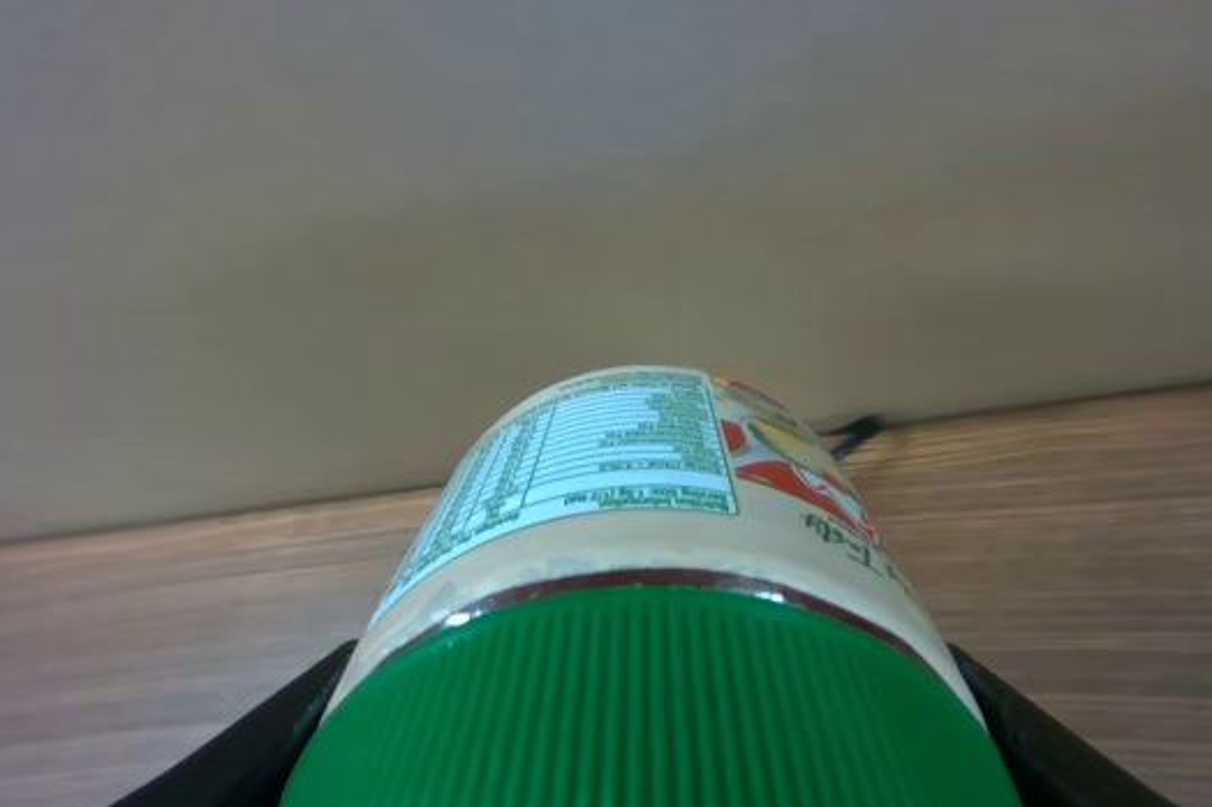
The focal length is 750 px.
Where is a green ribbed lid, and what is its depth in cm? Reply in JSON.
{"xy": [634, 704], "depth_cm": 5.7}
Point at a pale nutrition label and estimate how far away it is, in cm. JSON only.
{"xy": [614, 449], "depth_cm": 8.6}
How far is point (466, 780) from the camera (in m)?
0.05
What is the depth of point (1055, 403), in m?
0.29
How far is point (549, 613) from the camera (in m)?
0.07
